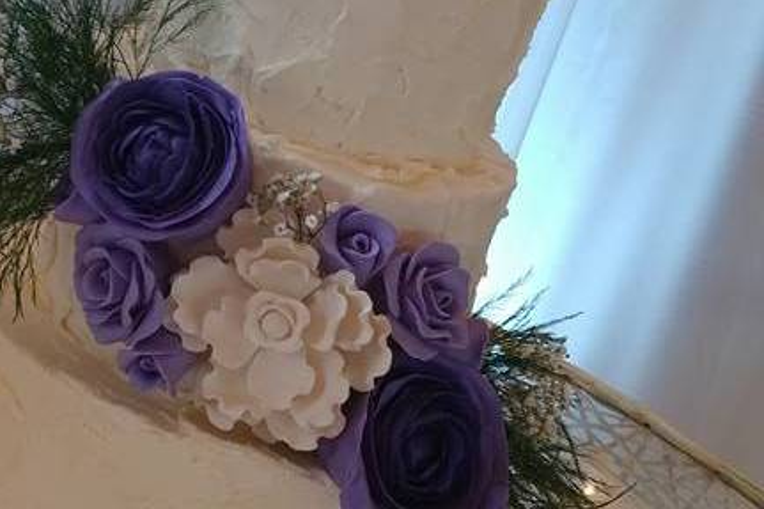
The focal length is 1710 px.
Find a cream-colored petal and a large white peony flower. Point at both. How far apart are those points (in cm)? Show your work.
Cream-colored petal: at (202, 293), depth ≈ 65.2 cm
Large white peony flower: at (279, 339), depth ≈ 63.9 cm
Gap in the image plane ≈ 3.4 cm
Depth gap = 65.2 − 63.9 = 1.3 cm
Distance = √(gap in the image plane² + depth gap²) = √(3.4² + 1.3²) = 3.6 cm
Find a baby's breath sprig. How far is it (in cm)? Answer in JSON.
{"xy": [293, 204], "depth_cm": 65.9}
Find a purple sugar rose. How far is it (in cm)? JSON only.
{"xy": [160, 156], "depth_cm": 64.5}
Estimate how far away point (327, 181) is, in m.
0.672
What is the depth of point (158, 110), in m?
0.650
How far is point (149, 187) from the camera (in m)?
0.646
